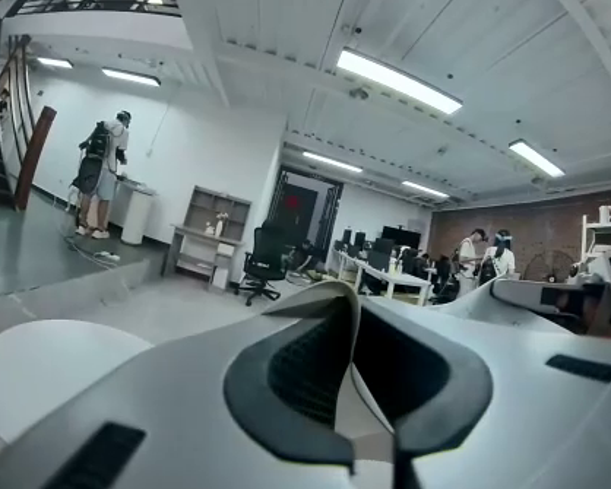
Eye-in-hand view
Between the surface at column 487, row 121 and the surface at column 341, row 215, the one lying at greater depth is the surface at column 341, row 215.
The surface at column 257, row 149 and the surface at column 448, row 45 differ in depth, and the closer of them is the surface at column 448, row 45.
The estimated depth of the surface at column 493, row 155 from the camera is 2.41 m.
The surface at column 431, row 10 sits 0.87 m from the camera.
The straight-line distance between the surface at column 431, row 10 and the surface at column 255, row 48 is 1.91 m.
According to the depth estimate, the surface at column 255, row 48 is 1.88 m from the camera.
